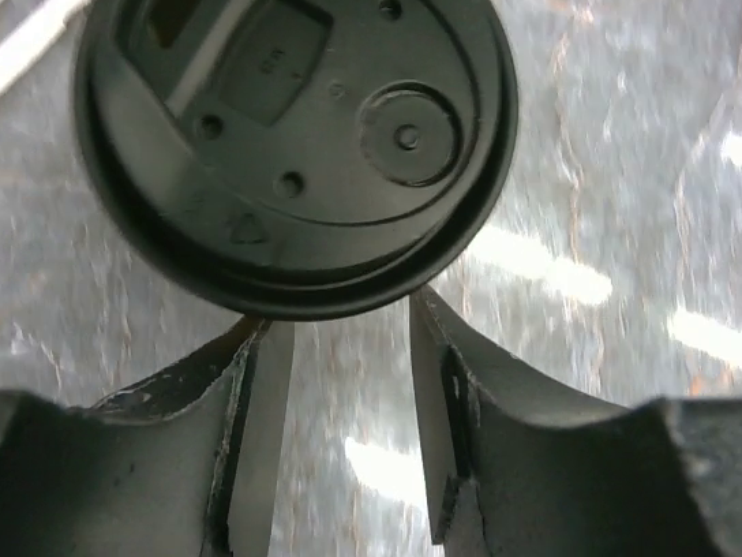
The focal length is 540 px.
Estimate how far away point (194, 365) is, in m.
0.09
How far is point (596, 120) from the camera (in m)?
0.21
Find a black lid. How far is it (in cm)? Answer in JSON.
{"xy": [296, 78], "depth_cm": 9.3}
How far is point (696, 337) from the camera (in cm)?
21.4
